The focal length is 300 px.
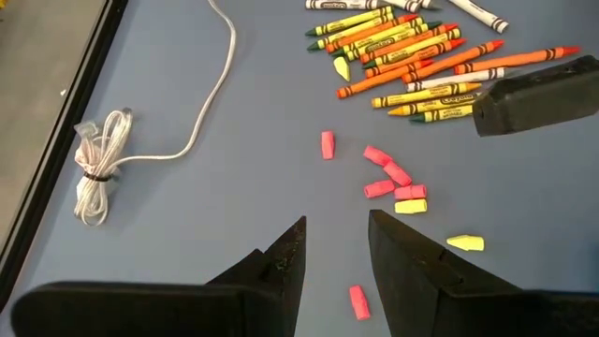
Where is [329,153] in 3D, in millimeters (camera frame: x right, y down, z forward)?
(26, -16, 282)

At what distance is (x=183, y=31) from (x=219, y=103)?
0.124 m

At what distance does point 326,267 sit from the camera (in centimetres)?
26.4

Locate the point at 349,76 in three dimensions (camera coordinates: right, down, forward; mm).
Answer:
(47, -94, 298)

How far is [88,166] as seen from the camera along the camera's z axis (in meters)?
0.320

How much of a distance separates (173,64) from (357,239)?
30.3 cm

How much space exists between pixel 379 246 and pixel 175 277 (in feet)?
0.900

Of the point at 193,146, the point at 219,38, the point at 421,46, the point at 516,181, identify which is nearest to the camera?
the point at 516,181

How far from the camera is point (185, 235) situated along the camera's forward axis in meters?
0.312

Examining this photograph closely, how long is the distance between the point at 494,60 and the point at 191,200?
31.6 cm

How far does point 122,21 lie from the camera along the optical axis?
0.420 metres

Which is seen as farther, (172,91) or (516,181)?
(172,91)

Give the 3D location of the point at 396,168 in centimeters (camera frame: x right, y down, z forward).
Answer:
(8.0, -0.2, 25.7)

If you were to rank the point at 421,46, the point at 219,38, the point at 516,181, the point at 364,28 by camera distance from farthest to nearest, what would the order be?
the point at 219,38
the point at 364,28
the point at 421,46
the point at 516,181

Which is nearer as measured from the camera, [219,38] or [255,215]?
[255,215]

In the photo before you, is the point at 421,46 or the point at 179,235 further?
the point at 179,235

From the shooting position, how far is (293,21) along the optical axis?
0.336 metres

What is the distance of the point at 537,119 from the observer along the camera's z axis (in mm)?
114

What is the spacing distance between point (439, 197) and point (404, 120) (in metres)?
0.075

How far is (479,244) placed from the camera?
0.227 m

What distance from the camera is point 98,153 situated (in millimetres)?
328

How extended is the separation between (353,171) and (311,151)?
0.046 m

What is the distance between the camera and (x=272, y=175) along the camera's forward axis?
29.9cm
